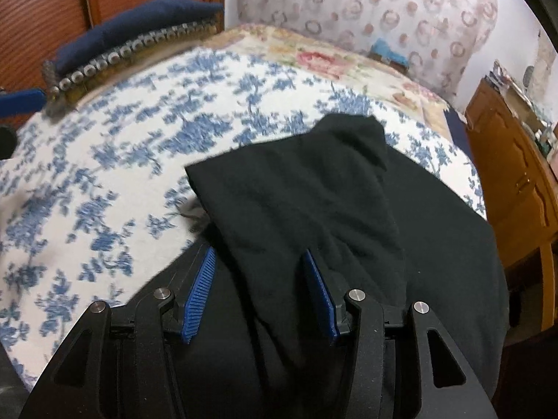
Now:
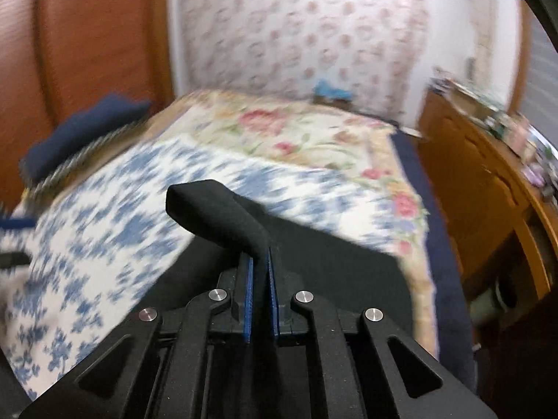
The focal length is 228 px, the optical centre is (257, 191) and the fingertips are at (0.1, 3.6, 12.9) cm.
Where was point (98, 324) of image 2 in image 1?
[125, 269]
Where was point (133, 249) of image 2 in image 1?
[193, 159]
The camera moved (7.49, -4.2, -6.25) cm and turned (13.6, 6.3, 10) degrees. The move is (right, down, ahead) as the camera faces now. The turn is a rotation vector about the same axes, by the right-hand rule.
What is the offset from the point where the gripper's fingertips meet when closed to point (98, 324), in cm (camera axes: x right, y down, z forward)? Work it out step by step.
Same point in image 1: (125, 269)
Lens distortion: too large to triangulate
Estimated depth ≈ 15.7 cm
Right of the camera ≈ -16.1 cm
Down from the camera ≈ 13.4 cm
Offset = (right, down, depth) − fingertips = (-16.1, 13.4, 15.7) − (0.1, 3.6, 12.9) = (-16.2, 9.8, 2.8) cm
Between the fingers? no
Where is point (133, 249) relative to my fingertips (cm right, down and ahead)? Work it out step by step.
Same point in image 1: (193, 159)
Lens distortion: too large to triangulate
Estimated depth ≈ 23.4 cm
Right of the camera ≈ -14.7 cm
Down from the camera ≈ 6.8 cm
Offset = (right, down, depth) − fingertips = (-14.7, 6.8, 23.4) − (0.1, 3.6, 12.9) = (-14.8, 3.2, 10.5) cm
Between the fingers? no
